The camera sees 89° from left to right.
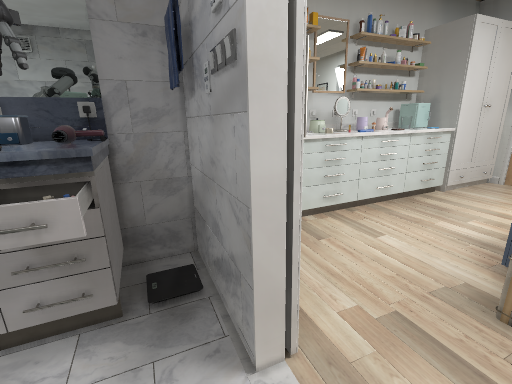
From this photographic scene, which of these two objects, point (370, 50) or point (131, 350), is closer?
point (131, 350)

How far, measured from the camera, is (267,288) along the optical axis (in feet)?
3.081

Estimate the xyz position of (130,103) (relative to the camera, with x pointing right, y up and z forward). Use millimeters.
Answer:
(-757, 534, 1583)

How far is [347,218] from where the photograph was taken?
2.555m

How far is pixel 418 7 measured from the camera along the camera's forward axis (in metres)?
3.211

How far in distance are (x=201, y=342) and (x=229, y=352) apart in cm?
14.0

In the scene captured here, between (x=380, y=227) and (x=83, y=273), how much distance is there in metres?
2.204

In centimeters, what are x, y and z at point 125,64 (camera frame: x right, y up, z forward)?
(-76.0, 74.2, 152.7)

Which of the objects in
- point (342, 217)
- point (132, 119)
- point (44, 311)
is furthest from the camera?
point (342, 217)

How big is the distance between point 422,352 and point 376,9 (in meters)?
3.393

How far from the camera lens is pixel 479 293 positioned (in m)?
1.438

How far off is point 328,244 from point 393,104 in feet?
7.899

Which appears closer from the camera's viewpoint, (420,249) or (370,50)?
(420,249)

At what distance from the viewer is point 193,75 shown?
1378mm

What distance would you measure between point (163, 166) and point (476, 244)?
236.3 cm

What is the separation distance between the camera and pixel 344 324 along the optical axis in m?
1.243

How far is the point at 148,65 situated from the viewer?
62.01 inches

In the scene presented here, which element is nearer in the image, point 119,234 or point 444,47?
point 119,234

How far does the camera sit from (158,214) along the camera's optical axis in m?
1.804

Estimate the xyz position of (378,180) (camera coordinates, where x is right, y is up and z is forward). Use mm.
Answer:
(1318, 124, 2824)

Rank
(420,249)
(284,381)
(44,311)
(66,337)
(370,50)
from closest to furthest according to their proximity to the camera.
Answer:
(284,381)
(44,311)
(66,337)
(420,249)
(370,50)

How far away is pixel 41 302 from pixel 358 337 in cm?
136.2

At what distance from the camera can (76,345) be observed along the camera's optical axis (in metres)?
1.161
